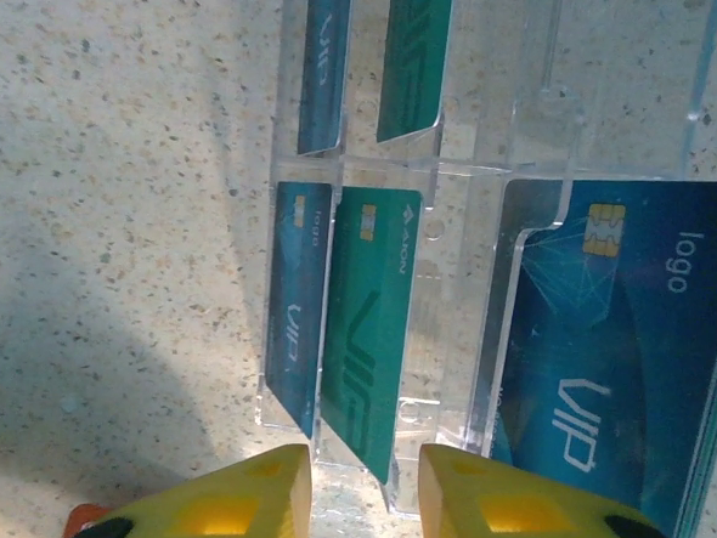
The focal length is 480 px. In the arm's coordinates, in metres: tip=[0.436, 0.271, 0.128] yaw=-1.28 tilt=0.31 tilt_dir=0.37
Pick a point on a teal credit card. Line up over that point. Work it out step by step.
Teal credit card: at (373, 358)
Spot straight below the gripper: (367, 382)
Error right in the picture ≈ 0.002 m
Error up in the picture ≈ 0.007 m
Picture right, in the arm's axes = (cos(yaw), sin(yaw)) = (cos(-1.28), sin(-1.28)) = (0.287, -0.958)
Picture up, in the arm's axes = (-sin(yaw), cos(yaw)) = (0.958, 0.287)
Move = error right × picture right + error up × picture up = 0.002 × (0.287, -0.958) + 0.007 × (0.958, 0.287) = (0.007, 0.000) m
Goal = tip + move = (0.436, 0.271) + (0.007, 0.000) = (0.443, 0.271) m
Distance to move = √(0.007² + 0.000²) = 0.007 m
Lined up to begin with (within 0.02 m)? 0.007 < 0.02, so yes
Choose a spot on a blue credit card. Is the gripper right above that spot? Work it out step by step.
Blue credit card: at (300, 366)
Spot straight below the gripper: (367, 382)
Error right in the picture ≈ -0.024 m
Error up in the picture ≈ -0.003 m
Picture right, in the arm's axes = (cos(yaw), sin(yaw)) = (cos(-1.28), sin(-1.28)) = (0.287, -0.958)
Picture up, in the arm's axes = (-sin(yaw), cos(yaw)) = (0.958, 0.287)
Move = error right × picture right + error up × picture up = -0.024 × (0.287, -0.958) + (-0.003) × (0.958, 0.287) = (-0.010, 0.022) m
Goal = tip + move = (0.436, 0.271) + (-0.010, 0.022) = (0.426, 0.293) m
Distance to move = √((-0.010)² + 0.022²) = 0.024 m
Lined up (within 0.02 m)? 0.024 ≥ 0.02, so no
